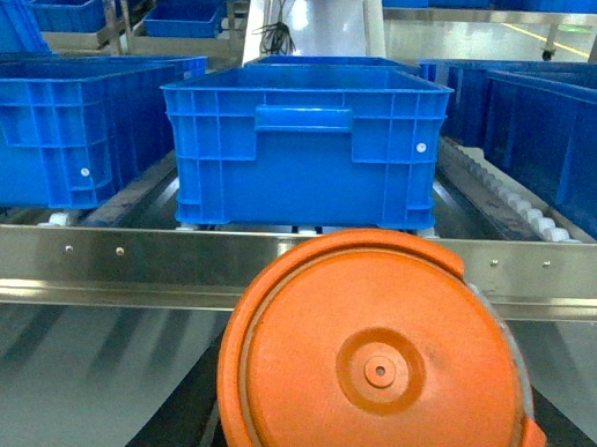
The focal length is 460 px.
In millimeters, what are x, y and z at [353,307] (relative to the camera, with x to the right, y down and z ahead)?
(8, 12, 67)

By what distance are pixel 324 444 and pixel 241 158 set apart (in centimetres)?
48.4

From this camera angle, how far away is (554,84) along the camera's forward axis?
66.5 centimetres

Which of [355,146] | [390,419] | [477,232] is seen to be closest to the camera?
[390,419]

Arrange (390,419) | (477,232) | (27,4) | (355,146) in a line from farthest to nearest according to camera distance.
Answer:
(27,4) > (477,232) > (355,146) > (390,419)

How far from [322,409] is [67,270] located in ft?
1.739

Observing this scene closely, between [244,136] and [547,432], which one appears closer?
[547,432]

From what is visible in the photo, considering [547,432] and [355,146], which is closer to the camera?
[547,432]

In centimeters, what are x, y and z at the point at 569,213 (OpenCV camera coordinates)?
(37.0, -1.4, 63.3)

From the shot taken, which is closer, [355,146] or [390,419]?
[390,419]

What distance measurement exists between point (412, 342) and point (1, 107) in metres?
0.619

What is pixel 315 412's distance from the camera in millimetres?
64

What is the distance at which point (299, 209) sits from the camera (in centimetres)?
56.1

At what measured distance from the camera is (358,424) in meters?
0.064

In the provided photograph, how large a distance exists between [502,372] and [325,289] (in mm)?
28

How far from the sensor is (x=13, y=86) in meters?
0.533

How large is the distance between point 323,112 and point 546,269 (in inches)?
11.80

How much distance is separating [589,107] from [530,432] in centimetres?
63.7

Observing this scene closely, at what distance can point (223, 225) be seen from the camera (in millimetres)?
609

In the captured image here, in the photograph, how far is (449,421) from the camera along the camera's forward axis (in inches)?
2.51

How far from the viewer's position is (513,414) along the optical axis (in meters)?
0.064

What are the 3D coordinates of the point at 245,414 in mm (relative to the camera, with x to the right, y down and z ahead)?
(-7, 27, 64)

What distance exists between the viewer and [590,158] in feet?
1.914
